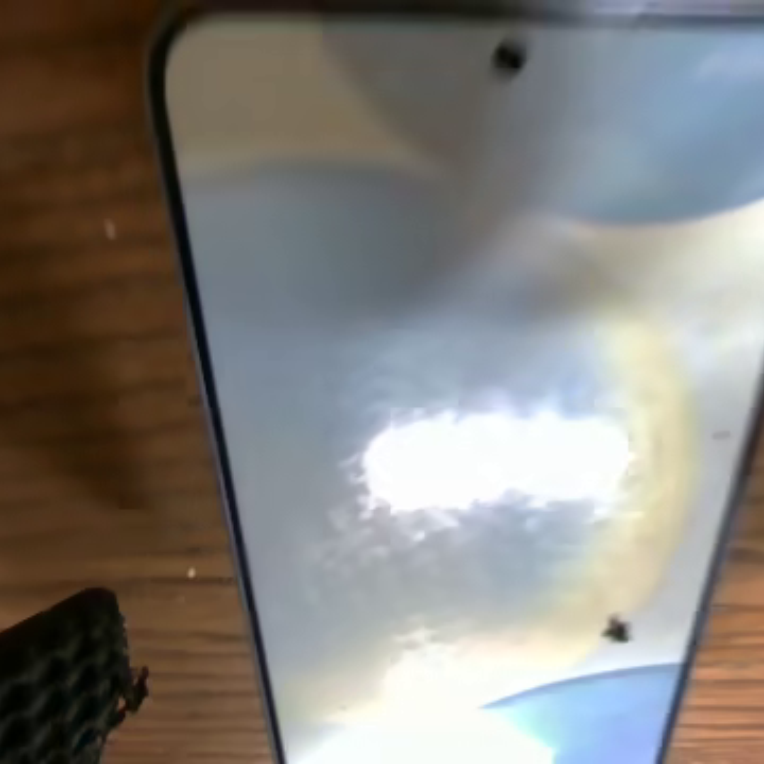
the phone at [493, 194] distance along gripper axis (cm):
1.4
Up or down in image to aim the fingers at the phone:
up
